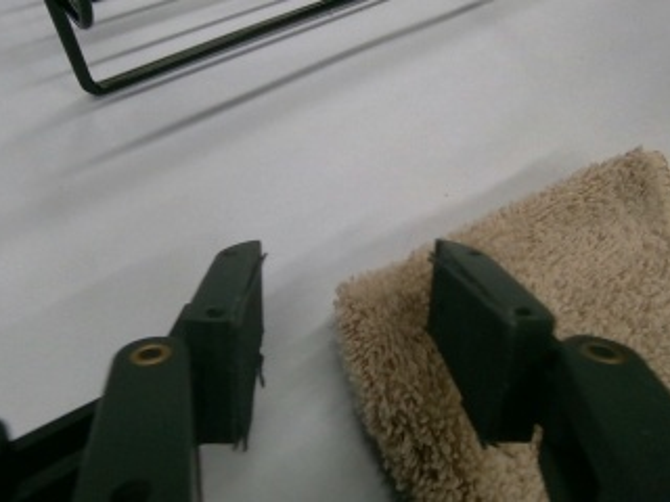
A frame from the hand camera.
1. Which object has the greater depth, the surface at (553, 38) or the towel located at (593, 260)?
surface at (553, 38)
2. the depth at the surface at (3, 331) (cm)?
10.7
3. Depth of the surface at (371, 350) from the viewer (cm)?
9.7
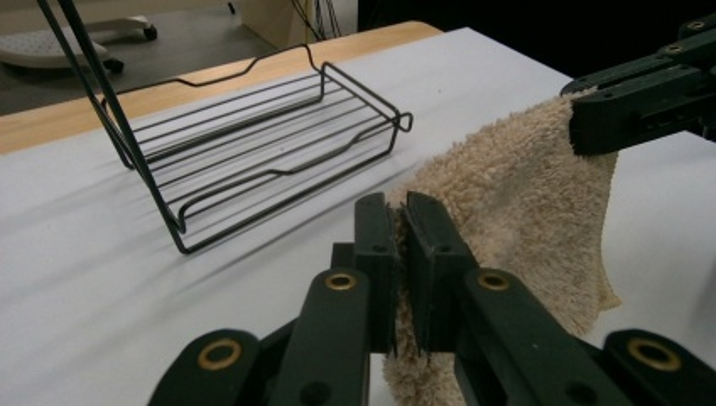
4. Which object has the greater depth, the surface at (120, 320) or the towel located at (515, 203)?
surface at (120, 320)
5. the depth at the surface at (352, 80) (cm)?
38.8
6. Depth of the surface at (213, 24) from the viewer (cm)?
188.6
